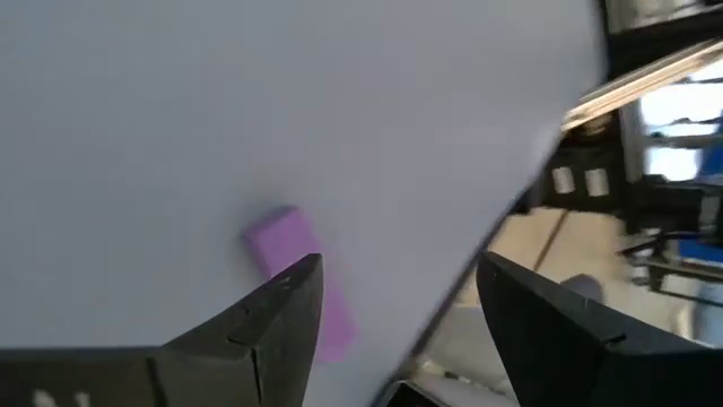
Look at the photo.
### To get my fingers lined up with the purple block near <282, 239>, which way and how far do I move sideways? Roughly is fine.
left 0.04 m

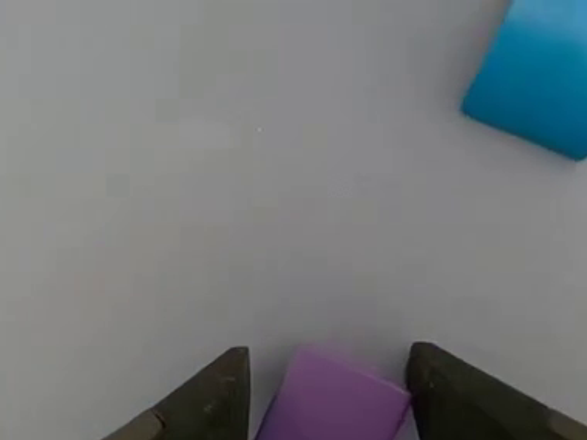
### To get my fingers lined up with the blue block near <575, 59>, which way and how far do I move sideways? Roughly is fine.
right 0.04 m

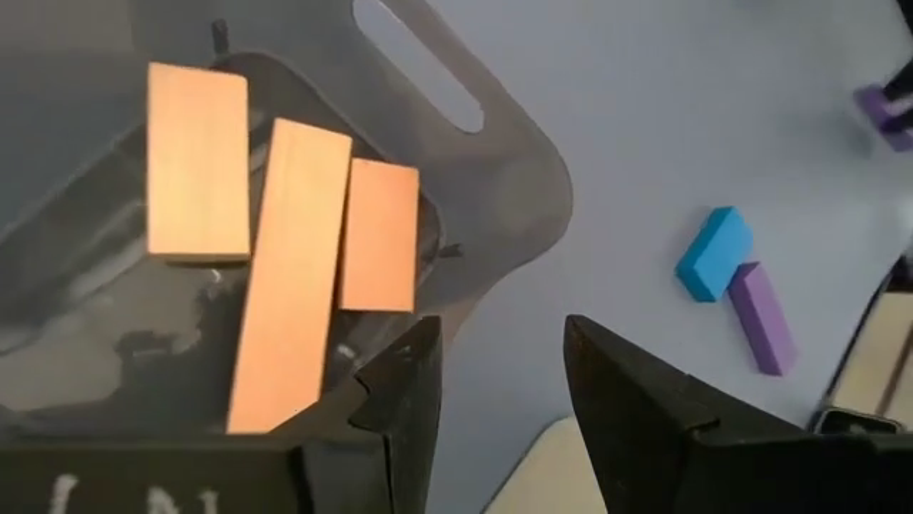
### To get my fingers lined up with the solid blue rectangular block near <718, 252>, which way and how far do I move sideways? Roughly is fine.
right 0.15 m

